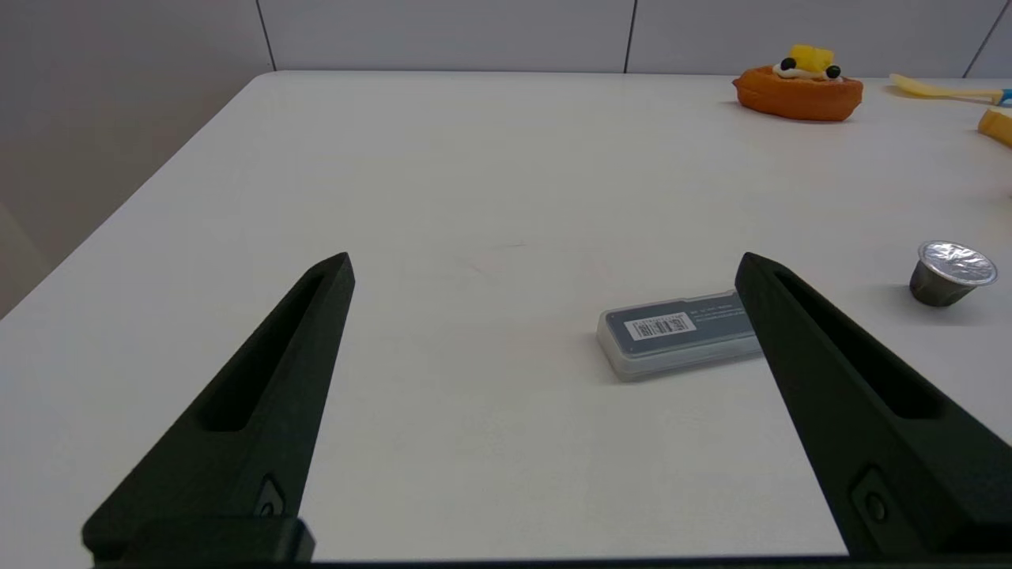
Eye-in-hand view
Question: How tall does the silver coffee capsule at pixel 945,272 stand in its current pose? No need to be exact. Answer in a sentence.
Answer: It's 1 in tall.

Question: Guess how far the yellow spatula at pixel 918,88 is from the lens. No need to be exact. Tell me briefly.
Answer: Somewhere near 22 in.

